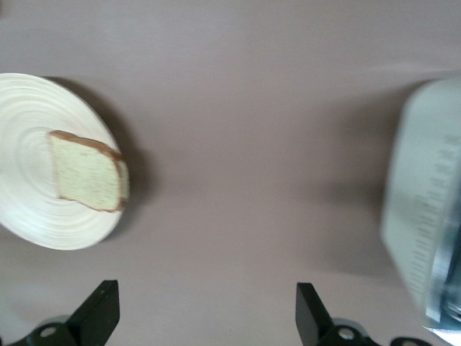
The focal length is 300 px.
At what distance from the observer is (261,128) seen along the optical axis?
0.427 metres

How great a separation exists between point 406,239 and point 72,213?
0.510 m

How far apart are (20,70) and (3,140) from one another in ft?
0.390

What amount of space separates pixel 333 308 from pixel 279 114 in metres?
0.343

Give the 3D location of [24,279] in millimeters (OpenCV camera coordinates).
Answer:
(-437, 228, 626)

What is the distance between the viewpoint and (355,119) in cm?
40.0

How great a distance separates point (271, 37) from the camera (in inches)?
15.19

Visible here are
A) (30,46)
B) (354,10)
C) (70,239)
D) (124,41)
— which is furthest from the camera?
(70,239)

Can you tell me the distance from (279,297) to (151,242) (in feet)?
0.808

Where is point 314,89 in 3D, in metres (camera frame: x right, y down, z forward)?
(0.110, -0.110, 0.397)

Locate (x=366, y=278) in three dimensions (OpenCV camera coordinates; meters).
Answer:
(0.218, 0.170, 0.477)

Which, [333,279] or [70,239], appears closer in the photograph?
[333,279]

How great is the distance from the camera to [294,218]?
0.465m

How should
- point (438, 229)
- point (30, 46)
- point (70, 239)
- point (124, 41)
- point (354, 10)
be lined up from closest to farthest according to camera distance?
point (438, 229), point (354, 10), point (124, 41), point (30, 46), point (70, 239)

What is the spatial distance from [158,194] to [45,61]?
0.867 feet

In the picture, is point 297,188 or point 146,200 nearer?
point 297,188

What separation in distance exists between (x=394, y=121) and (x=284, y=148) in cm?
14.7

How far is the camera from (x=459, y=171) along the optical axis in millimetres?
237

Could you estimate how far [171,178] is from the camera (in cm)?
48.2

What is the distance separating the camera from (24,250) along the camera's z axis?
23.54 inches

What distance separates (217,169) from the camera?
46.1cm

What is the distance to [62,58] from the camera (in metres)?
0.448

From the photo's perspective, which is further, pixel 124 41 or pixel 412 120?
pixel 124 41
